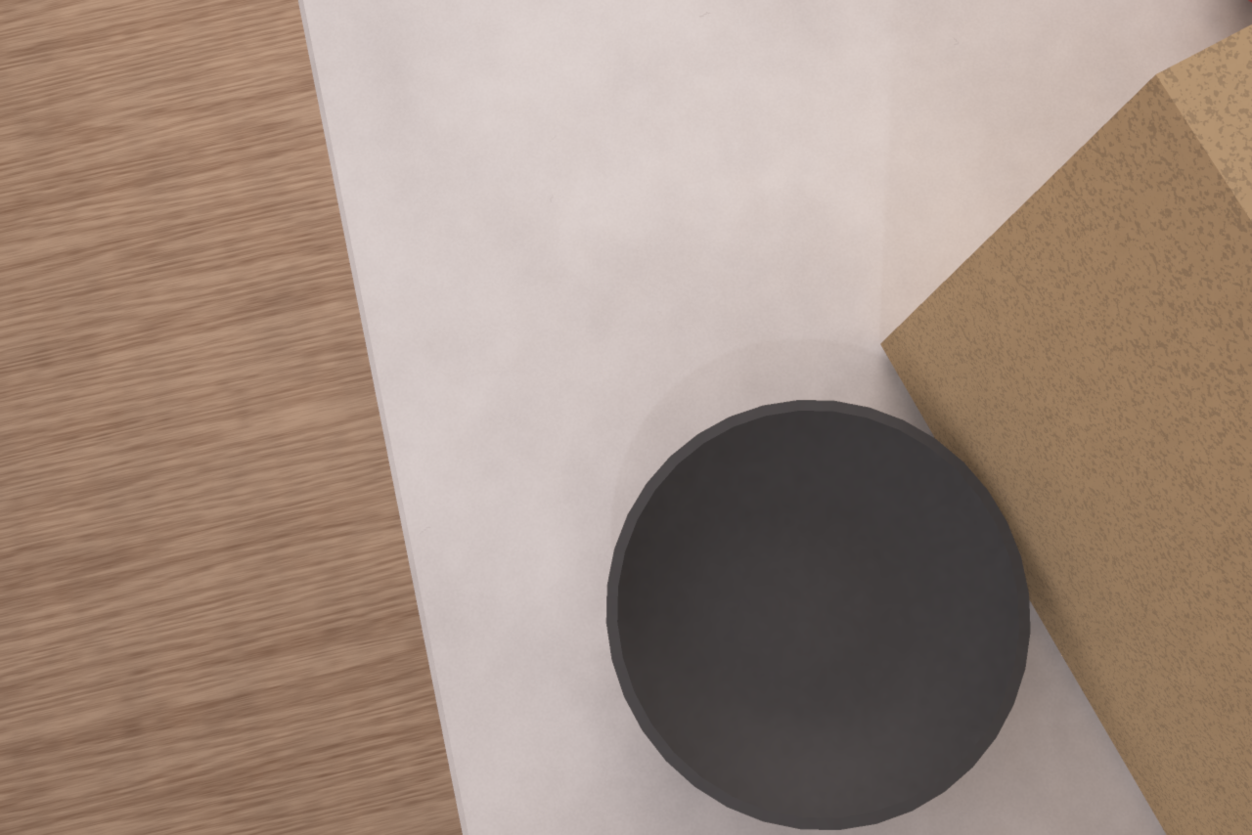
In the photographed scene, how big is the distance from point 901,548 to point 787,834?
0.086 meters

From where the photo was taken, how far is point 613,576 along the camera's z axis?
0.286 meters

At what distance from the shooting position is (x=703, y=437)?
0.957 ft

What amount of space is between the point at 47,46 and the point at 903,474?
3.447ft

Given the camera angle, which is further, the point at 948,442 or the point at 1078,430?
the point at 948,442

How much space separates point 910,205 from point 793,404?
0.270 feet

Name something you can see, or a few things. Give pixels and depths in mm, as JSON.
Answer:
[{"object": "bowl", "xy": [818, 615], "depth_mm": 306}]

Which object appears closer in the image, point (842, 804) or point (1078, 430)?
point (1078, 430)

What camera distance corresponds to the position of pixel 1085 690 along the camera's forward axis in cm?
30.2

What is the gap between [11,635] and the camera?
955 millimetres

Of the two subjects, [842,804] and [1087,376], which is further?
[842,804]

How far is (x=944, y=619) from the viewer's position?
301mm

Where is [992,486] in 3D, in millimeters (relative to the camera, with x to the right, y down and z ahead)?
(100, 19, 292)

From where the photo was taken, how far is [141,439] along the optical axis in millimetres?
983

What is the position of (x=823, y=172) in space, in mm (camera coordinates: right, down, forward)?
(61, -76, 331)

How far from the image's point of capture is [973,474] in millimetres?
290

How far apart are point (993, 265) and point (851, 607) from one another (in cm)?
11.7

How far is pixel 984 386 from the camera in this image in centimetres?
26.4
